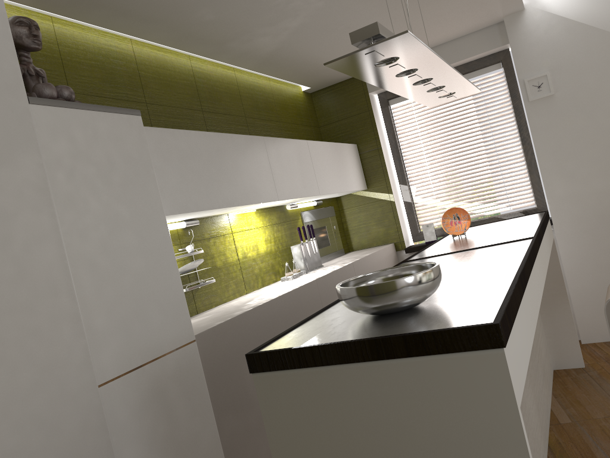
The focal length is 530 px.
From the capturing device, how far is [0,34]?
1762 mm

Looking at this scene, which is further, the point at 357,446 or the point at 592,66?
the point at 592,66

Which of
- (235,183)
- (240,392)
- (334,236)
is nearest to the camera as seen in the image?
(240,392)

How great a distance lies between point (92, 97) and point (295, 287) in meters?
1.54

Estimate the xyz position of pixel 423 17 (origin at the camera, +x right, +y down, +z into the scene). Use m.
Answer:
(0.84, -1.50, 3.74)

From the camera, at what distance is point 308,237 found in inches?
173

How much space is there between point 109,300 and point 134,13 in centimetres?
153

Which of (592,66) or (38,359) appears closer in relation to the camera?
(38,359)

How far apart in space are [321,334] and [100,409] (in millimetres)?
876

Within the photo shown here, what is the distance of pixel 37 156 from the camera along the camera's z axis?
1.78 meters

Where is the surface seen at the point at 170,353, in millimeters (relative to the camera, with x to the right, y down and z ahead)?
(-544, 503, 2131)

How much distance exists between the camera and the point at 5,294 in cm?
159

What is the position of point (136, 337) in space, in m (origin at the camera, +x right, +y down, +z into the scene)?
(-0.64, 0.41, 2.00)

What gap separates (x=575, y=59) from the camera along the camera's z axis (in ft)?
13.1

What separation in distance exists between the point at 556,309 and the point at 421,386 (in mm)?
2973

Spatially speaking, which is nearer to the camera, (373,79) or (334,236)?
(373,79)

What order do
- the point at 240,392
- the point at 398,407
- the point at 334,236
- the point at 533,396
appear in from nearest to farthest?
the point at 398,407
the point at 240,392
the point at 533,396
the point at 334,236

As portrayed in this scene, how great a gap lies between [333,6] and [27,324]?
8.07ft

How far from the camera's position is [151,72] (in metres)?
3.12

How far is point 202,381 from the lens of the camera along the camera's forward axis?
2263 mm

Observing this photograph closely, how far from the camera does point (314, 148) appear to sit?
13.4 ft

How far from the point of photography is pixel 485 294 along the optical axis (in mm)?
1461

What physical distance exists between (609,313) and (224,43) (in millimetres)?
2659
